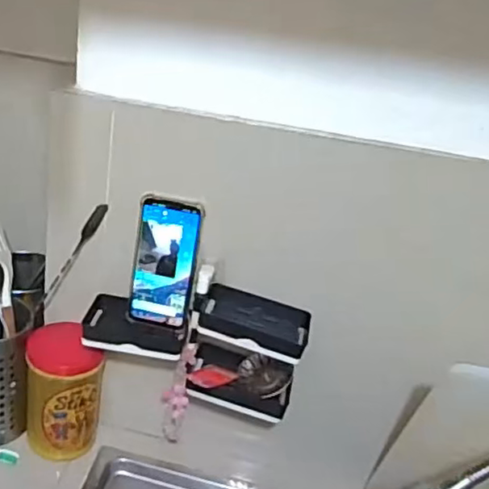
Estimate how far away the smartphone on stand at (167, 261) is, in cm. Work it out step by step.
Endpoints: (173, 198), (157, 324)
Physical size ≈ 15.5 cm
Apparent size = √((173 - 157)² + (324 - 198)²) = 127 px
Focal length ≈ 620 px
Distance = focal length · physical size / apparent size = 620 · 15.5 / 127 = 75.7 cm
